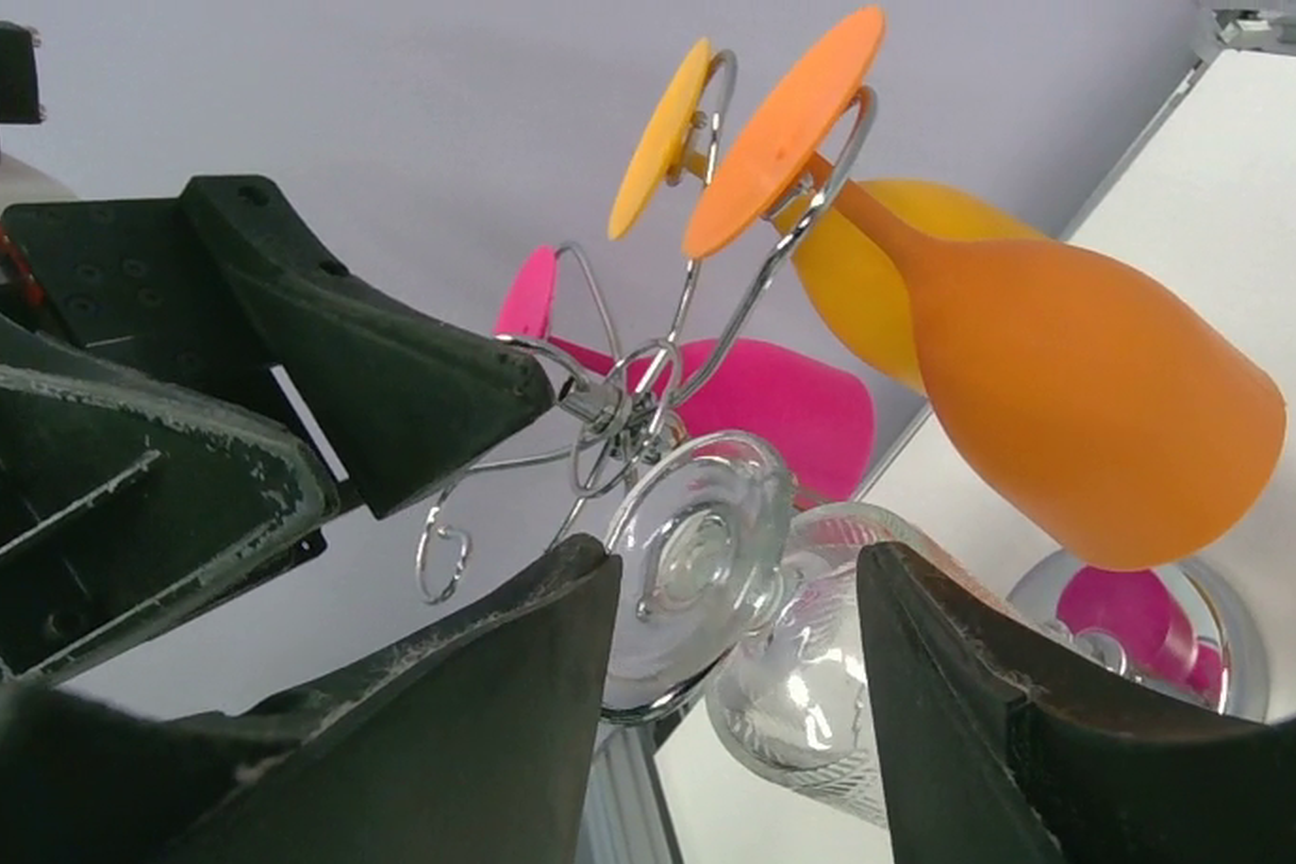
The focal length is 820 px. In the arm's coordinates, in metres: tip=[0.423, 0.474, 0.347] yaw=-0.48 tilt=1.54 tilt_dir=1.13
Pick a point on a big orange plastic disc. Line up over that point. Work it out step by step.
Big orange plastic disc: pixel (793, 121)
Going straight down, the gripper lands at: (736, 548)
Gap right in the picture ≈ 0.024 m
Gap up in the picture ≈ 0.107 m
Picture right, in the arm's axes = (cos(yaw), sin(yaw)) = (cos(-0.48), sin(-0.48)) = (0.887, -0.462)
Picture up, in the arm's axes = (-sin(yaw), cos(yaw)) = (0.462, 0.887)
Move = gap right * picture right + gap up * picture up = 0.024 * (0.887, -0.462) + 0.107 * (0.462, 0.887) = (0.071, 0.084) m
Goal = tip + move = (0.423, 0.474) + (0.071, 0.084) = (0.494, 0.558) m
Distance to move = sqrt(0.071^2 + 0.084^2) = 0.110 m
Lined up before moving (within 0.02 m)? 0.110 >= 0.02, so no
